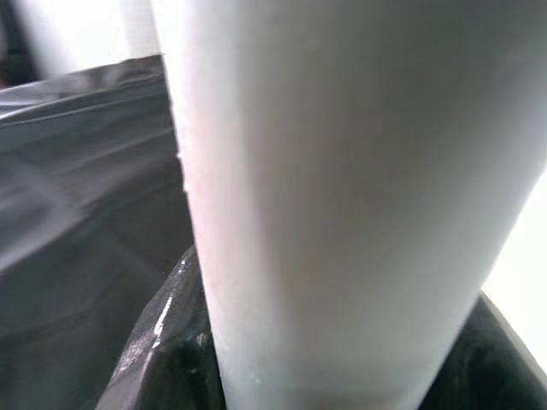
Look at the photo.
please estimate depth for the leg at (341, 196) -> 4 centimeters.
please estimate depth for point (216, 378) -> 6 centimeters.
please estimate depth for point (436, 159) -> 4 centimeters.
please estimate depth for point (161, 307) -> 6 centimeters.
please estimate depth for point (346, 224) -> 5 centimeters.
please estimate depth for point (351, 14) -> 3 centimeters.
